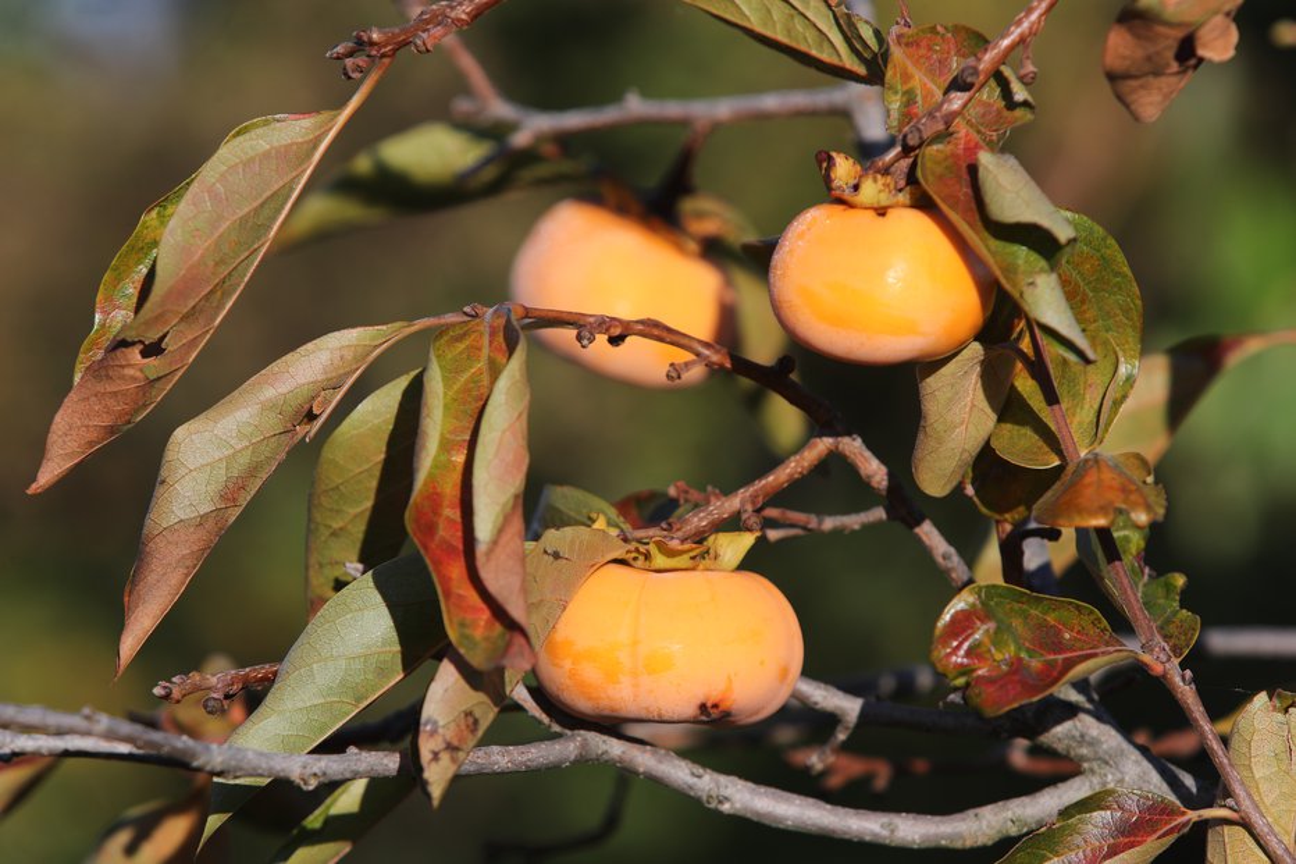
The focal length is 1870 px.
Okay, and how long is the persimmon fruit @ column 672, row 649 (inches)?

1.9 in

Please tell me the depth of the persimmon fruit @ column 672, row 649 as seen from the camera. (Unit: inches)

13.1 in

